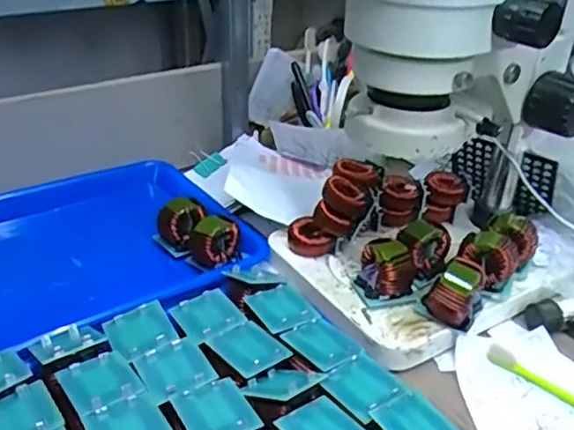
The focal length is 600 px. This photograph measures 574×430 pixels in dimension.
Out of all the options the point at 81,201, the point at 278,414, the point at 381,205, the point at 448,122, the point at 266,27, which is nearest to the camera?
the point at 278,414

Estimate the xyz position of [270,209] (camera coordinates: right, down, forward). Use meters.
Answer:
(-0.018, -0.006, 0.636)

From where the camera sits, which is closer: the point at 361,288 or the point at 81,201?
the point at 361,288

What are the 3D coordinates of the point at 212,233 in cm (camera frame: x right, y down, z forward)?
(-7.2, 1.8, 57.4)

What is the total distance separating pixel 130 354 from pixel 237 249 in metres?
0.193

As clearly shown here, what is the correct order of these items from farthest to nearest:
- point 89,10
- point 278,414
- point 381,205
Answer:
point 89,10 → point 381,205 → point 278,414

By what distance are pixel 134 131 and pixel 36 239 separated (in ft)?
0.626

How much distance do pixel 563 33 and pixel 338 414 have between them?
1.267ft

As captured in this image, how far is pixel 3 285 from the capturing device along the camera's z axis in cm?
68.0

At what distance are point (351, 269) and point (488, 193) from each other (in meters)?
0.179

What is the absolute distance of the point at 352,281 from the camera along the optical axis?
0.552 metres

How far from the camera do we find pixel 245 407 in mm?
396

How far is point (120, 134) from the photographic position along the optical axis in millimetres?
765

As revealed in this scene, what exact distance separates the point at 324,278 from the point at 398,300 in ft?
0.236

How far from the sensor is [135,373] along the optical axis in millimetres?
417

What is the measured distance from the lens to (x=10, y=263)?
26.61 inches

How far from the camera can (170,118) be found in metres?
0.782

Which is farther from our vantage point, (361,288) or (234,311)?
(361,288)

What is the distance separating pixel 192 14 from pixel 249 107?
90.6 centimetres

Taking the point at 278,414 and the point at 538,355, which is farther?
the point at 538,355

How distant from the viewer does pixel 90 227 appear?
723mm

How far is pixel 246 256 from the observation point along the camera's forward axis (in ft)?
1.916

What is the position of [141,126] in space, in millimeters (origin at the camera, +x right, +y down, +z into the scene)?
(-189, -115, 782)
